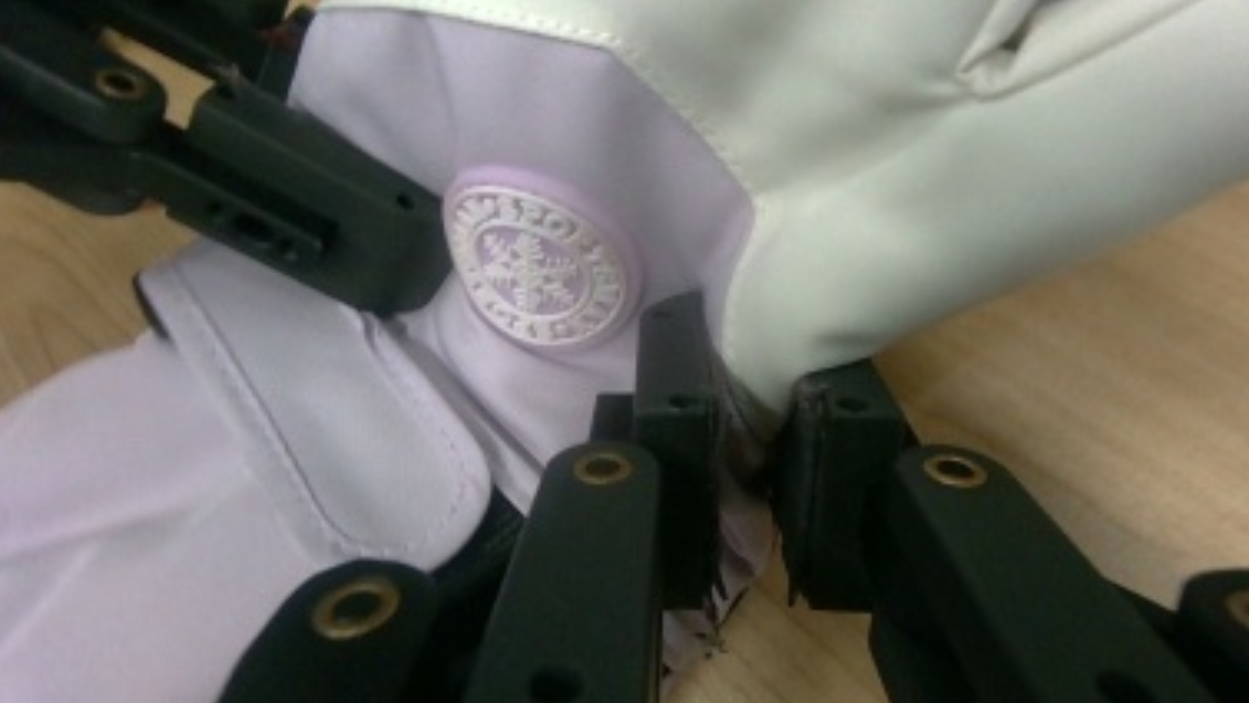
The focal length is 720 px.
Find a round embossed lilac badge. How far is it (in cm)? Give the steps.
Position in the image: (535, 266)
Edges: (454, 186), (612, 333)
Size in pixels = √((612 − 454)² + (333 − 186)²) = 216 px
Physical size ≈ 3.0 cm
Distance = focal length × physical size / size in pixels = 720 × 3.0 / 216 = 10.0 cm
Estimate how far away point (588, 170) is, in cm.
8.7
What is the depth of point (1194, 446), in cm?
13.8
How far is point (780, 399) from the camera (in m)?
0.09
